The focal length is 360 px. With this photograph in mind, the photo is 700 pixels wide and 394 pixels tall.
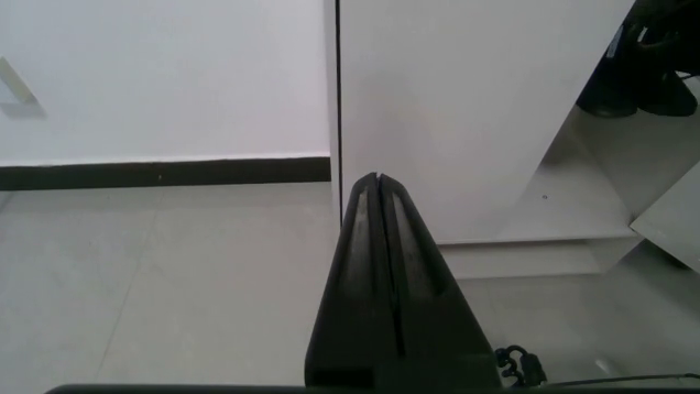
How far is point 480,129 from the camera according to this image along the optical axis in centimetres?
34.8

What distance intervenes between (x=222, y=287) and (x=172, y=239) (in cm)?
14.1

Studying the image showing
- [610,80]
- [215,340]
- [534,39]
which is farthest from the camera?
[215,340]

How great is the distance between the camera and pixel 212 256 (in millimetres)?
606

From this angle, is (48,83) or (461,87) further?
(48,83)

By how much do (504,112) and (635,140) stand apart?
0.313 meters

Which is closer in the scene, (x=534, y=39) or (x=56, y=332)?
(x=534, y=39)

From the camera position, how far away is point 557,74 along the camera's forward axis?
0.308 m

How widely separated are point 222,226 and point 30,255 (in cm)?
33.2

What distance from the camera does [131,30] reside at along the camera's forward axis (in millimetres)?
491

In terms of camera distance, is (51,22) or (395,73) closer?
(395,73)

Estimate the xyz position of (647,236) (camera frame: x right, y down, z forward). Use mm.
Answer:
(421, 55, 495)

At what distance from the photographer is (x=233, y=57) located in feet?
1.727

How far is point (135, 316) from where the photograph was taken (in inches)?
21.36

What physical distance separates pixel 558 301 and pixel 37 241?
91.0 cm

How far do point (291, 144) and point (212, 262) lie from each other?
248mm

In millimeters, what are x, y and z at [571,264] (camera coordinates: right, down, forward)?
(386, 118, 612)

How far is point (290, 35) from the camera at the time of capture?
1.662 ft

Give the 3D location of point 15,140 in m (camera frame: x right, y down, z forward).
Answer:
(-0.583, -0.099, 0.604)

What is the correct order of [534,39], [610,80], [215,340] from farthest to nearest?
[215,340] > [610,80] > [534,39]

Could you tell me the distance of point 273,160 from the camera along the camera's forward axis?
0.661m

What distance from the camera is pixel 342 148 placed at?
35.3cm

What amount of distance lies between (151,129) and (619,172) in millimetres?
764
